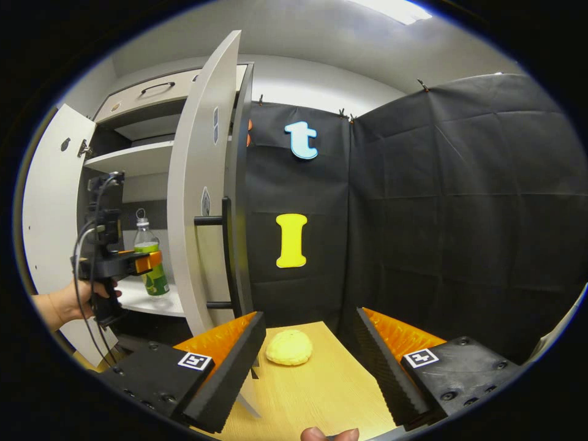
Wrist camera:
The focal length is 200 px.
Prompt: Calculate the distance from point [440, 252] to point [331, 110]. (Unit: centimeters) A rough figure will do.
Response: 122 centimeters

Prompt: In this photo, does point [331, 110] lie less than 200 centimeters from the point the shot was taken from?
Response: Yep

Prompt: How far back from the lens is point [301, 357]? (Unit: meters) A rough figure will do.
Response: 0.51 meters

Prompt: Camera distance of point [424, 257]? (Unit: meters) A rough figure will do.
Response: 0.66 meters

